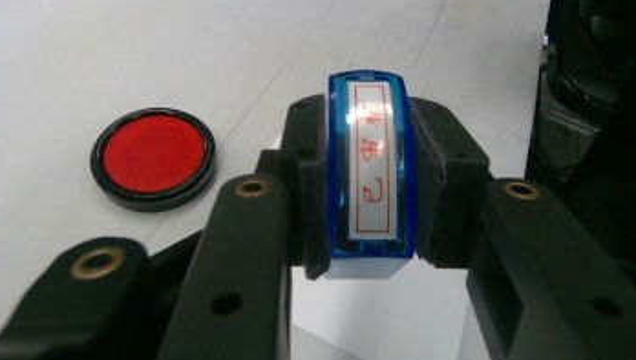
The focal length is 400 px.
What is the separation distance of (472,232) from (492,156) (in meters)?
0.225

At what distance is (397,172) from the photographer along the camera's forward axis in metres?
0.100

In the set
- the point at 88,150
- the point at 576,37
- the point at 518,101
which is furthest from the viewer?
the point at 576,37

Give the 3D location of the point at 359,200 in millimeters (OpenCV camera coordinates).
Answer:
(10, 5, 99)

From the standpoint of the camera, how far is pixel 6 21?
295 mm

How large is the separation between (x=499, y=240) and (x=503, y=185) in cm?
1.3

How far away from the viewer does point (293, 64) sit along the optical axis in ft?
1.020

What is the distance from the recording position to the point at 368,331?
0.694 ft

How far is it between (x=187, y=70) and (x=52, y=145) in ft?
0.327

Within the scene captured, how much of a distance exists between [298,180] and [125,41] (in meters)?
0.276

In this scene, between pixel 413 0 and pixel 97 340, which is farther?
pixel 413 0

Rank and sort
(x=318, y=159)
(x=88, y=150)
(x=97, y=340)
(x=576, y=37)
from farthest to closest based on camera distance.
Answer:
(x=576, y=37) > (x=88, y=150) > (x=318, y=159) > (x=97, y=340)

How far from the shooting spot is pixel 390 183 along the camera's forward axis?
0.099 metres

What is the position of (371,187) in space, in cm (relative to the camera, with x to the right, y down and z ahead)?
(1.4, 0.2, 9.9)

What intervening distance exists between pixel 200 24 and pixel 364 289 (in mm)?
243

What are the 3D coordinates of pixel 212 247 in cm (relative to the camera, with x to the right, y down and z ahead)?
(-1.7, 1.1, 6.5)

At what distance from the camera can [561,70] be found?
2.381 ft

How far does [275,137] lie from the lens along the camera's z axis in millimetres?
271

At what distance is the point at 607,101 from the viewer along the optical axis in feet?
2.295

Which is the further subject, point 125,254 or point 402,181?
point 402,181

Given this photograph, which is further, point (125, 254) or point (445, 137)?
point (445, 137)

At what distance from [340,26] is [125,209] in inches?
9.05

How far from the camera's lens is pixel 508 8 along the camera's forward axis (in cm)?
39.9
